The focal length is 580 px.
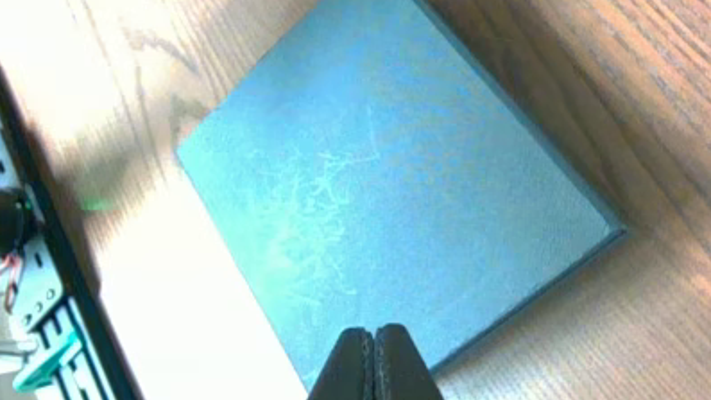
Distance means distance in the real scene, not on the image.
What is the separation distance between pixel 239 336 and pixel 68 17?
0.373 meters

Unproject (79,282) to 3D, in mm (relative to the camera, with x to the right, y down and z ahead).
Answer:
(-245, 73, 526)

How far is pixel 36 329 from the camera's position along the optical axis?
52.5cm

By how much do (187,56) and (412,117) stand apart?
27.3 centimetres

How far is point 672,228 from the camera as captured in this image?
31.3 centimetres

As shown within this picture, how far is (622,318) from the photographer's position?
323mm

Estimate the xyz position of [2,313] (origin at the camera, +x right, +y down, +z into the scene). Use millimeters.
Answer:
(-321, 102, 539)

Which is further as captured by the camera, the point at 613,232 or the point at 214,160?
the point at 214,160

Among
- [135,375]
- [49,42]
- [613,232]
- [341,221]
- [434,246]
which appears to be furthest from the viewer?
[49,42]

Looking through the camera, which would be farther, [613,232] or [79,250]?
[79,250]

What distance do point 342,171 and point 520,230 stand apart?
100 mm

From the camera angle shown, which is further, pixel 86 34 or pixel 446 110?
pixel 86 34

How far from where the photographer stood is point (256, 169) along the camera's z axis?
1.132 feet

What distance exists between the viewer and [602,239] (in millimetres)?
253

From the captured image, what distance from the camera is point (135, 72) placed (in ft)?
1.715

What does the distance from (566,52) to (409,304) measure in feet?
0.591

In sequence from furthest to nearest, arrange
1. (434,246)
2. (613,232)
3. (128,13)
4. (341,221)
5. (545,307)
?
(128,13) → (545,307) → (341,221) → (434,246) → (613,232)

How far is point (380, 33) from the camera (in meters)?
0.312

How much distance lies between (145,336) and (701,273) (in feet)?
1.341

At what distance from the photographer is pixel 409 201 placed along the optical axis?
29.7cm

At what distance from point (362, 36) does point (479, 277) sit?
143mm

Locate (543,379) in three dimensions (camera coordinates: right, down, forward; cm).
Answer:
(10.9, 10.3, 34.1)

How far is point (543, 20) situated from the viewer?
352 mm
